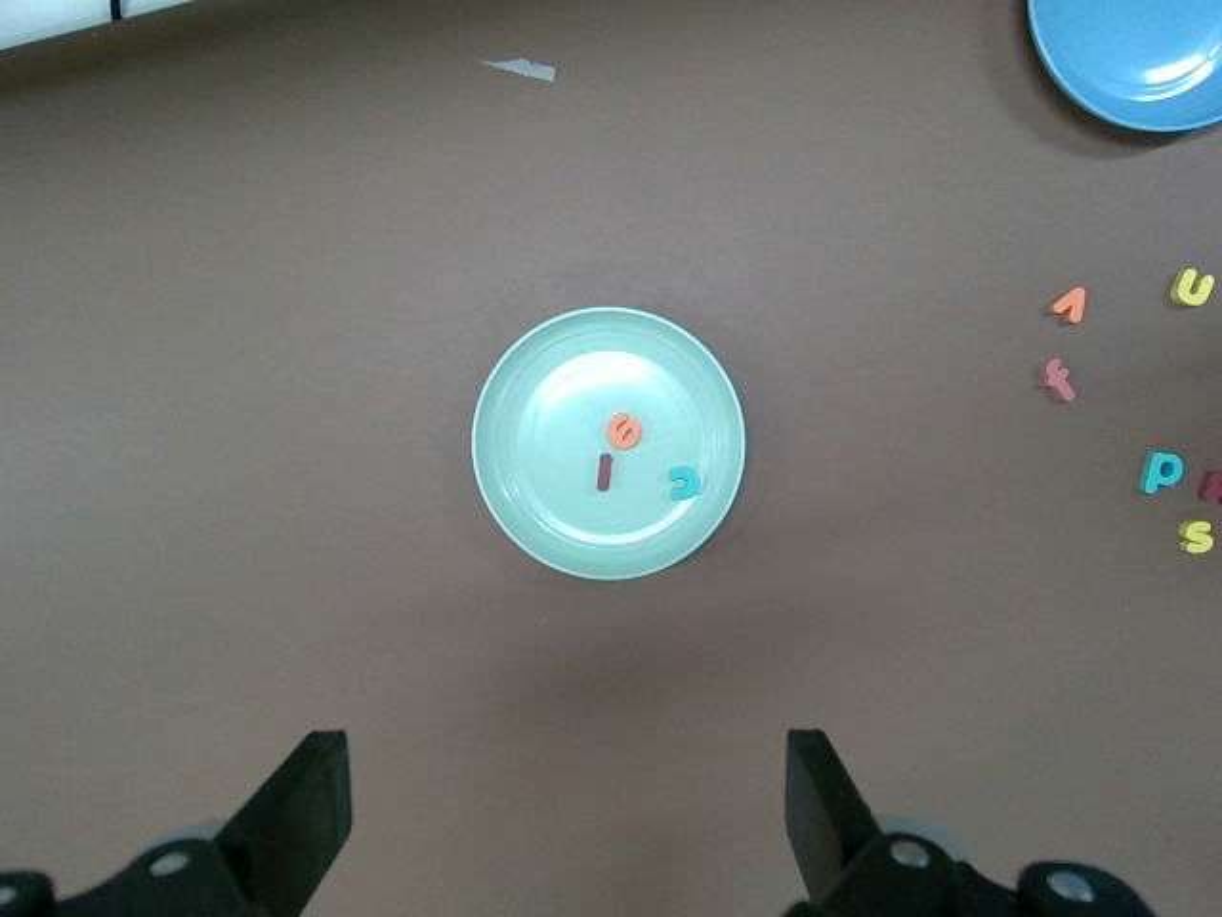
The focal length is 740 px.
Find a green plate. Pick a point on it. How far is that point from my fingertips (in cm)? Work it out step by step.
Where the fingertips would meet: at (570, 746), depth ≈ 16.4 cm
Green plate: at (554, 383), depth ≈ 54.9 cm
Ahead = object depth − fingertip depth = 54.9 − 16.4 = 38.5 cm
Right of the fingertips ≈ -3.6 cm
Down from the fingertips ≈ -12.4 cm
Distance = √(ahead² + right² + down²) = √(38.5² + (-3.6)² + (-12.4)²) = 40.6 cm
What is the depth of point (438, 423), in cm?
55.6
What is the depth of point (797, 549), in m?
0.562
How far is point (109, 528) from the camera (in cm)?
56.5
